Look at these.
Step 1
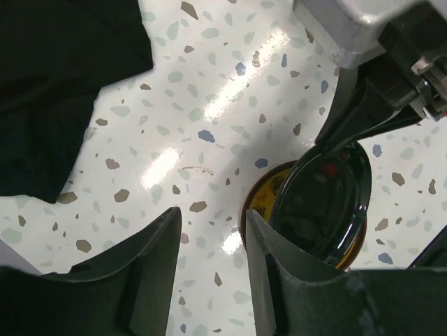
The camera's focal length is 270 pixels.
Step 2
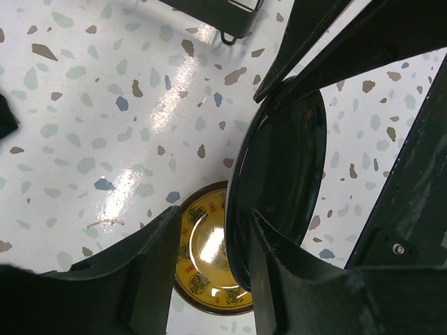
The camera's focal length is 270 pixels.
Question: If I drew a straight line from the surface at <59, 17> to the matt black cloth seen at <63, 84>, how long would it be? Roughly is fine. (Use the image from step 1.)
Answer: Approx. 7 centimetres.

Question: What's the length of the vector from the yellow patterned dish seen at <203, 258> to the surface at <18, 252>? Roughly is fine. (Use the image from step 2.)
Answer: Approx. 19 centimetres.

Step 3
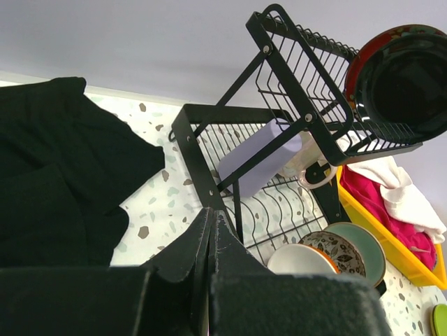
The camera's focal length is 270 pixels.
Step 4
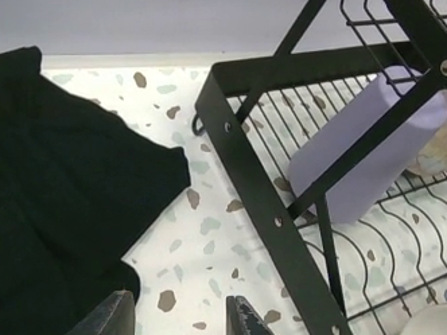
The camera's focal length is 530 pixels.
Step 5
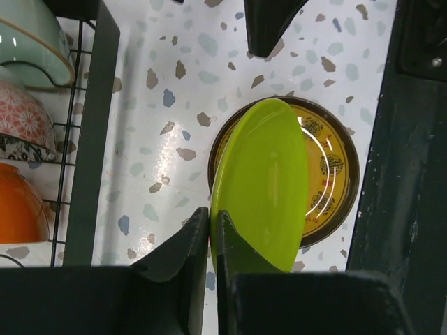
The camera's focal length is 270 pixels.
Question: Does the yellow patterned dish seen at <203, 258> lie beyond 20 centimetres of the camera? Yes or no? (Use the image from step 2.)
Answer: Yes.

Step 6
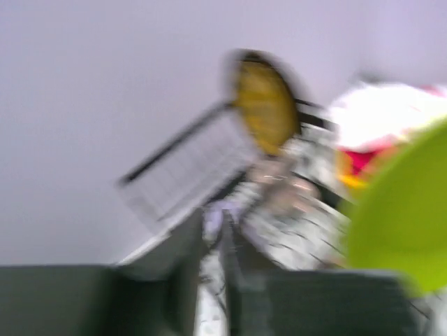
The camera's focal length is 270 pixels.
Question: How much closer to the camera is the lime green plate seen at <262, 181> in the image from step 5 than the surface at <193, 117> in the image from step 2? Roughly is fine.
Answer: 11 centimetres.

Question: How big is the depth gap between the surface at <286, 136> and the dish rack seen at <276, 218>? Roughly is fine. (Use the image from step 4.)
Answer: Approx. 13 centimetres.

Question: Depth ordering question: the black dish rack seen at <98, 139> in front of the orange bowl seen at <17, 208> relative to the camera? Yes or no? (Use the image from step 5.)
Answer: No.

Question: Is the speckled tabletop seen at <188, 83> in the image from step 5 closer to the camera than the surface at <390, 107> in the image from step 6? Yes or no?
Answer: Yes.

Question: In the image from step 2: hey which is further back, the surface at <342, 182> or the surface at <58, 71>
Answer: The surface at <342, 182>.

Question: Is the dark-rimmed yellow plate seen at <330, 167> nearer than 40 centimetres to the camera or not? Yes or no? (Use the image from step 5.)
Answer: Yes.

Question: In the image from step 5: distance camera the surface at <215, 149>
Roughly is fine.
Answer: Approx. 28 centimetres.

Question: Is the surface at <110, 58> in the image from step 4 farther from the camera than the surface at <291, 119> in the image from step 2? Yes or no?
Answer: Yes.

